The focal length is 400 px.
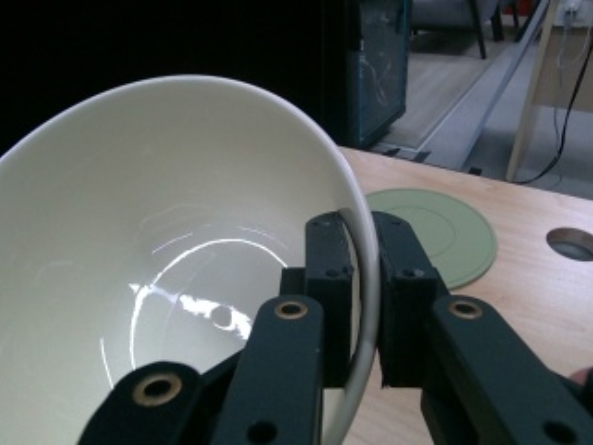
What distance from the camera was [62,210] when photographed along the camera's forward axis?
0.528ft

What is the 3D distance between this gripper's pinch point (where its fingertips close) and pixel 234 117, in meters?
0.066

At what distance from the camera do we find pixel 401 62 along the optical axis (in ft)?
6.499

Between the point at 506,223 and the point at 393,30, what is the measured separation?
170.2cm

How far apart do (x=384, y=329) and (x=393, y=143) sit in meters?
1.958

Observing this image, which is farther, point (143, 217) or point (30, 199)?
point (143, 217)

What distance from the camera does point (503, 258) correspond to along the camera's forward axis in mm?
358

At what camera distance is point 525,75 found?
2.415m

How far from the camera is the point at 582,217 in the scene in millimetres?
392

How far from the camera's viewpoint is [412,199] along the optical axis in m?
0.440

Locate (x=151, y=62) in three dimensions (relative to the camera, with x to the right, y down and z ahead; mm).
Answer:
(-409, -454, 1162)

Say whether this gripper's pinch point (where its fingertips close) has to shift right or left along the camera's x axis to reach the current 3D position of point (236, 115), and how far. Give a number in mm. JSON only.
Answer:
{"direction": "left", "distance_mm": 37}

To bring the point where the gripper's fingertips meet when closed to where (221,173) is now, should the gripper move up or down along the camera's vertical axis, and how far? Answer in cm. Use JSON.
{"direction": "up", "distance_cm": 2.7}

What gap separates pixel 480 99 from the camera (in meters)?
2.298

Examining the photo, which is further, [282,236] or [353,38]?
[353,38]

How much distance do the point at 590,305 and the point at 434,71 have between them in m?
2.808

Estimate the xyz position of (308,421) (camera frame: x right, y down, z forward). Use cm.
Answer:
(0.2, 2.4, 4.8)

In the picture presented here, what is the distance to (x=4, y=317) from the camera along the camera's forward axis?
5.48 inches

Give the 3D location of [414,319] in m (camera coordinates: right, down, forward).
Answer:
(0.022, 0.018, 0.073)

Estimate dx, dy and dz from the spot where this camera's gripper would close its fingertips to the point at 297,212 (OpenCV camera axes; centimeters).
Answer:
(-1.5, -1.0, 4.1)

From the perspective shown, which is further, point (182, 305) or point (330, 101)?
point (330, 101)

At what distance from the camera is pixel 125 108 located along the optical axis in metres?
0.151

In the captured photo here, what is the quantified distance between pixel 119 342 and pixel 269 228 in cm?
7.9

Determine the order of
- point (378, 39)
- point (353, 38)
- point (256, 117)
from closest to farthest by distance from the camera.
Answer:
point (256, 117) < point (353, 38) < point (378, 39)

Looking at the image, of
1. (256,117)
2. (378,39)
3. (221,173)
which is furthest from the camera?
(378,39)

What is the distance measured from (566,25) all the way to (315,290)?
5.076ft

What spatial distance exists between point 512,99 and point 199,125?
8.236ft
